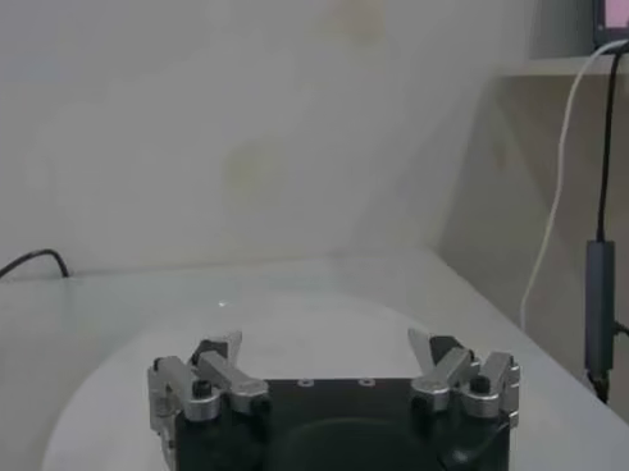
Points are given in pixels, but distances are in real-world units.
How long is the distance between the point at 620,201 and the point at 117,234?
773 millimetres

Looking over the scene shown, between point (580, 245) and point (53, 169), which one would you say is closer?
point (53, 169)

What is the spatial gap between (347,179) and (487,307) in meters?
0.25

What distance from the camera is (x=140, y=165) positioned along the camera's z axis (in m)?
0.55

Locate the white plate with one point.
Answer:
[138,370]

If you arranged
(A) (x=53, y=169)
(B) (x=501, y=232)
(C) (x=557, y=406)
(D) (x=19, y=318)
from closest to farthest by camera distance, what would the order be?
(C) (x=557, y=406)
(D) (x=19, y=318)
(A) (x=53, y=169)
(B) (x=501, y=232)

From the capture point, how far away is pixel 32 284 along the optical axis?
0.55m

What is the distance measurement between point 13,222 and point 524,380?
62.4 centimetres

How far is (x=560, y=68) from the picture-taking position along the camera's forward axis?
0.49 meters

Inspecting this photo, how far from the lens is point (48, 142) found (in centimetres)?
52.4

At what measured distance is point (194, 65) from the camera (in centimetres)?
52.6

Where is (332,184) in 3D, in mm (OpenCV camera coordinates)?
(25, -72, 603)

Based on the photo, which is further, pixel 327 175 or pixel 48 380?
pixel 327 175

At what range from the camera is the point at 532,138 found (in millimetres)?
633

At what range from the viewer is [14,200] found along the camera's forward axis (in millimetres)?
538

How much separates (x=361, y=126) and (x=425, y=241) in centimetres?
20.5

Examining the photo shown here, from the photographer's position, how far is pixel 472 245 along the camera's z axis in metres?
0.67

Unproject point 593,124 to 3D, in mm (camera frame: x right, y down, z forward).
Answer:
(415, -164, 632)
